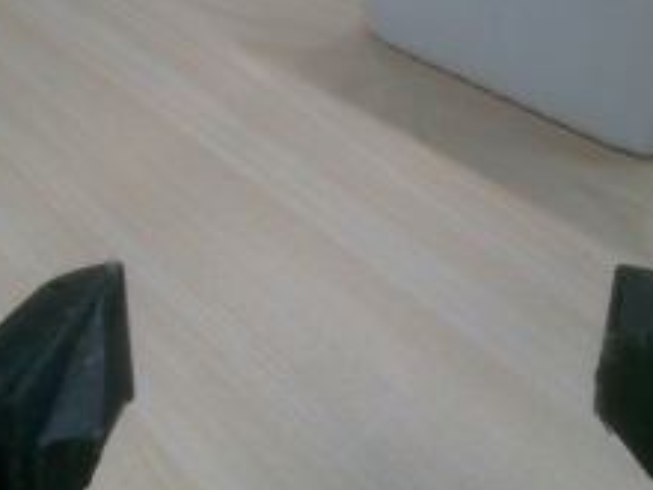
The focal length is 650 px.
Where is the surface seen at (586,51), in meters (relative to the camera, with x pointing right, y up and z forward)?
(0.078, 0.058, 0.198)

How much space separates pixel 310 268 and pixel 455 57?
10.0cm

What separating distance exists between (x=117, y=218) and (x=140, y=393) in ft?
0.233

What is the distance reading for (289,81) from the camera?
0.263 meters

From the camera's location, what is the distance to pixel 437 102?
0.244 m

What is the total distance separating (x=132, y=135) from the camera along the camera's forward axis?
255mm

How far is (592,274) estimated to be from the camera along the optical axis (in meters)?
0.192

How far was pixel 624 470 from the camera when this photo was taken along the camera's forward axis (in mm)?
157

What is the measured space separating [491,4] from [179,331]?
5.70 inches

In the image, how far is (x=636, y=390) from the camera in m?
0.088

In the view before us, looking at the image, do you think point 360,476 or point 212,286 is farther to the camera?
point 212,286

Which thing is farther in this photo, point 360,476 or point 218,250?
point 218,250

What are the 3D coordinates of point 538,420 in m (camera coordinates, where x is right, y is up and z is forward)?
(0.055, -0.045, 0.167)

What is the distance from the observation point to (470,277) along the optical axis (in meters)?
0.195

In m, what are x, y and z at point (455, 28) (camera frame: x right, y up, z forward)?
(0.046, 0.077, 0.232)

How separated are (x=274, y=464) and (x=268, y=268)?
6.3cm

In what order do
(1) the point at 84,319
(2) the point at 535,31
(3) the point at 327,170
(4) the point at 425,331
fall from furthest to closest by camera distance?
(3) the point at 327,170 > (2) the point at 535,31 > (4) the point at 425,331 > (1) the point at 84,319

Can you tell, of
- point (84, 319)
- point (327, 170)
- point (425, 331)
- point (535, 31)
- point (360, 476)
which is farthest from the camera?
point (327, 170)

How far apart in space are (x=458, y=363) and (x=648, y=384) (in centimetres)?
9.5

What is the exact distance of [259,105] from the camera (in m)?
0.256

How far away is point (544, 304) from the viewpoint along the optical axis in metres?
0.187

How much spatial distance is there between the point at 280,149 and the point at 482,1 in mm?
85

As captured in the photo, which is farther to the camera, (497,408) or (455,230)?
(455,230)
